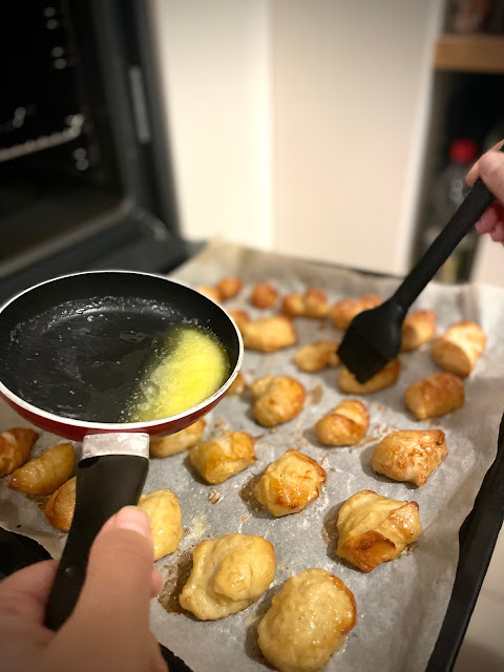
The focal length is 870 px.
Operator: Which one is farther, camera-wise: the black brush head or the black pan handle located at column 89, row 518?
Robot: The black brush head.
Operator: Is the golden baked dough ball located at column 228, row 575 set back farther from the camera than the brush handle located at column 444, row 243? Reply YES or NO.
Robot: NO.
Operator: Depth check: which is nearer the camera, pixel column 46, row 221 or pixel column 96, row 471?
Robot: Pixel column 96, row 471.
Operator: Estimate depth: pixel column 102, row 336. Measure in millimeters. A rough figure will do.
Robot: 503 mm.
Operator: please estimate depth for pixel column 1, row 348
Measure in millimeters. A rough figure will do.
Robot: 475 mm.
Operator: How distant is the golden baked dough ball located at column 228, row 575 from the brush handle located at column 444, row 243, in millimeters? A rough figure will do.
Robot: 239 mm.
